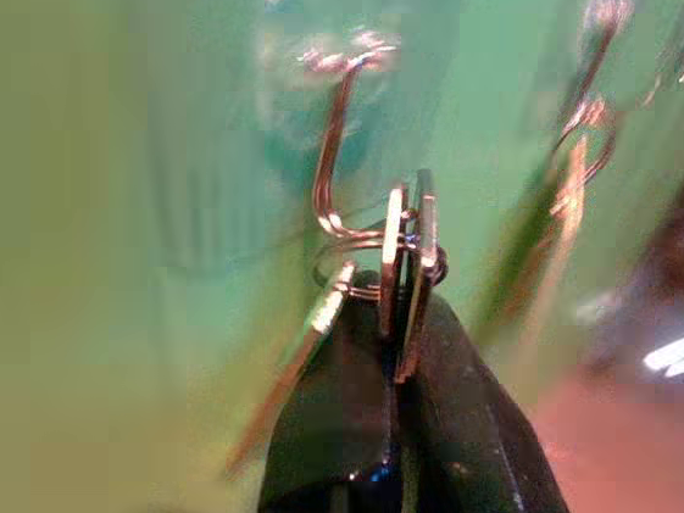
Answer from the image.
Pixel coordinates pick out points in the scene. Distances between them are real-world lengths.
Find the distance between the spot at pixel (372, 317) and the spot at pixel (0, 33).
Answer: 5.7 cm.
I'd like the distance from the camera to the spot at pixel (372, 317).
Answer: 7.2 cm.
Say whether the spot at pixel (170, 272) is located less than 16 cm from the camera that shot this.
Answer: Yes.
